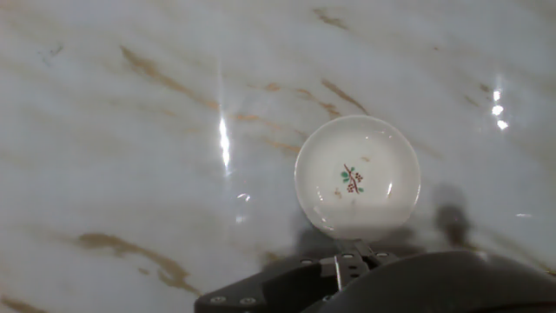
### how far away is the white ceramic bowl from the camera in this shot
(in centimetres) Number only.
32.8

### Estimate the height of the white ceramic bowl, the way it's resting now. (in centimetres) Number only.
1.6

